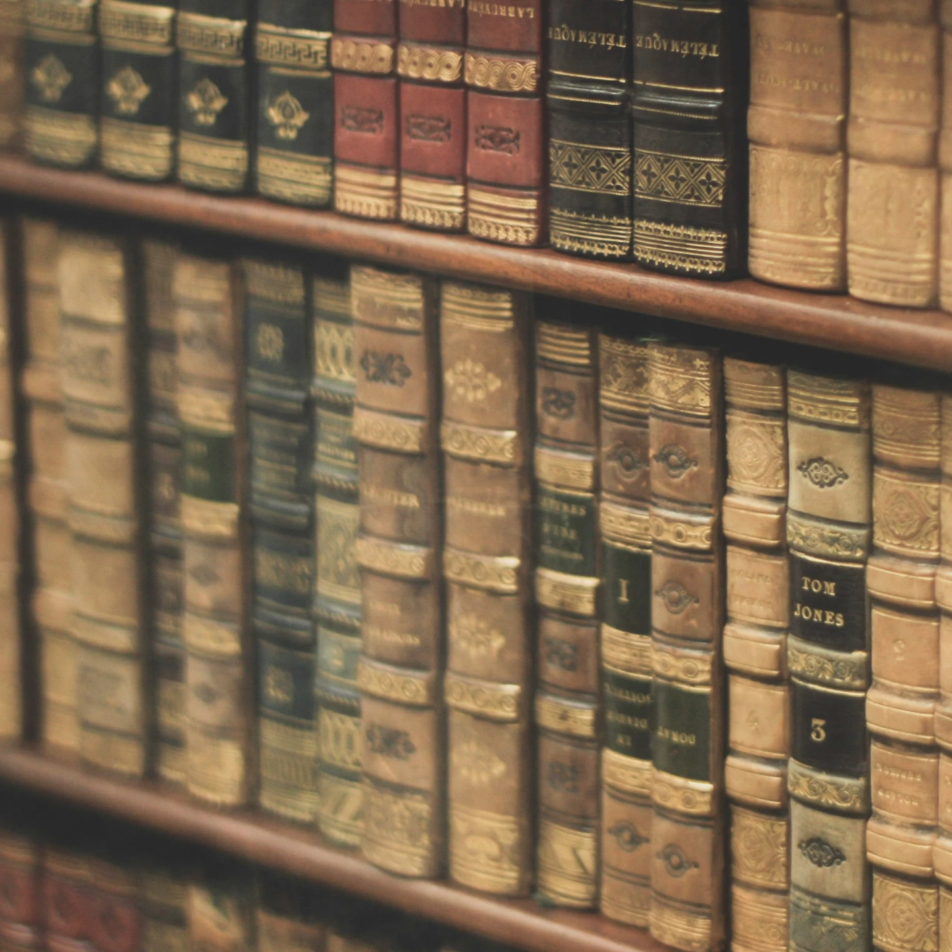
> length the antique book located at 485,587 please
A rough figure will do. Don't use digits.
Eight inches
